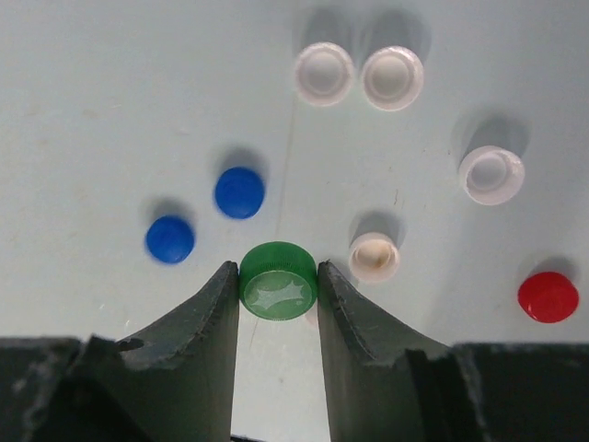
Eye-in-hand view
Q1. How far back from the lens is point (544,134)?
A1. The depth is 8.7 inches.

Q2. Determine the distance from point (435,276) to point (544,134).
A2. About 4.0 inches.

Q3. Tell me the distance between point (173,303) and point (195,201).
A3. Just about 3.2 inches.

Q4. When you look at this photo, can you tell me which of the two, point (2,286) or point (86,25), is positioned farther away from the camera that took it?
A4. It would be point (2,286).

Q5. Give me the direct distance from point (2,286) to point (179,349).
A5. Somewhere around 11.3 inches.

Q6. Figure out whether point (435,276) or point (179,349) is nearer the camera.
A6. point (179,349)

